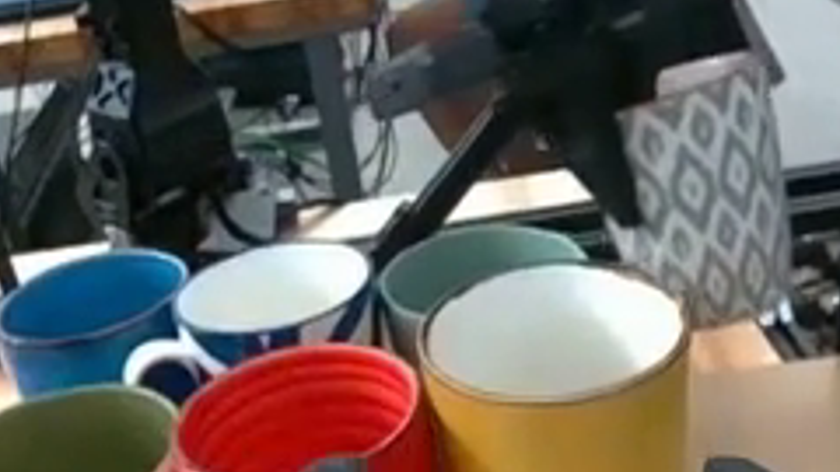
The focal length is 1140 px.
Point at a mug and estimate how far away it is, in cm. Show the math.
Location: (712, 183)
Edge pixels: (688, 63), (704, 321)
Size in the image = √((704 − 688)² + (321 − 63)²) = 258 px
Real size ≈ 11.2 cm
Depth = focal length × real size / size in the image = 1140 × 11.2 / 258 = 49.5 cm
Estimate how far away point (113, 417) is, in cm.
44.8
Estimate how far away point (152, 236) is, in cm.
72.7
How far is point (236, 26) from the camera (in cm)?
171.2
